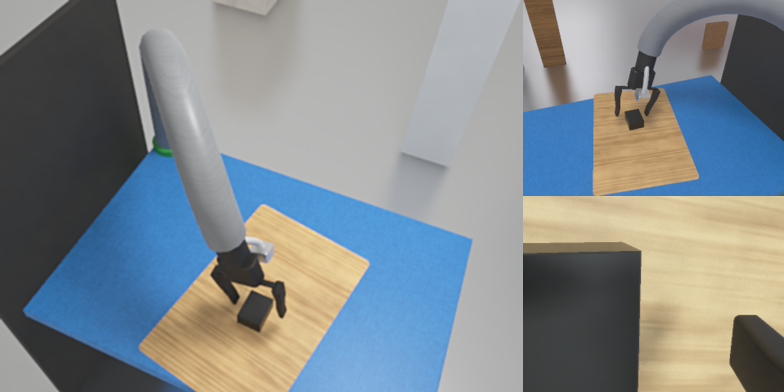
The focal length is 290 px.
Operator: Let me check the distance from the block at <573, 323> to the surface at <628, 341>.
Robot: 2.5 cm
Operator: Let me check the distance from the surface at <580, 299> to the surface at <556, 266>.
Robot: 1.5 cm
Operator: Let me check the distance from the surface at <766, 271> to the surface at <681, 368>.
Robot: 7.6 cm
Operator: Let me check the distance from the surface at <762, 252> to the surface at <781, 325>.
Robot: 5.1 cm
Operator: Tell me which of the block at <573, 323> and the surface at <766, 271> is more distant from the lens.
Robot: the surface at <766, 271>
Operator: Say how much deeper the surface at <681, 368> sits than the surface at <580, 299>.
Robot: 6.6 cm
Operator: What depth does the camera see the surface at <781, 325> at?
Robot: 19.2 cm
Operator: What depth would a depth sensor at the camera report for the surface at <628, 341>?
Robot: 12.2 cm
